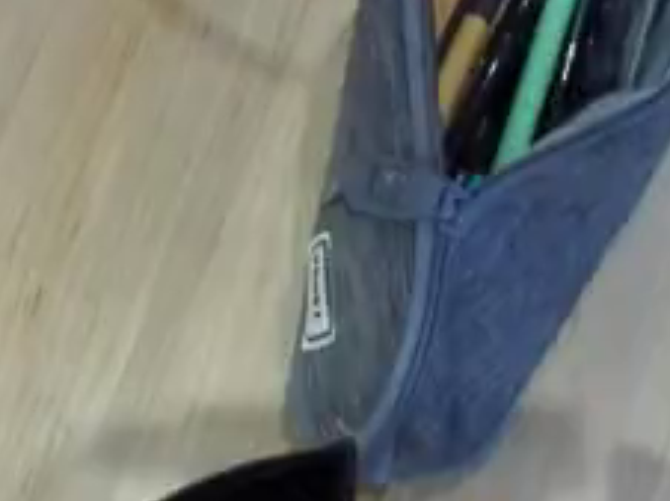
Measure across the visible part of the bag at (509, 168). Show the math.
Physical size ≈ 10.5 cm
Edge pixels: (335, 133), (637, 194)
Size in pixels = √((637 − 335)² + (194 − 133)²) = 308 px
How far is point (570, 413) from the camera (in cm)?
39.6
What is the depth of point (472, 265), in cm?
32.8
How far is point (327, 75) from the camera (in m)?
0.410
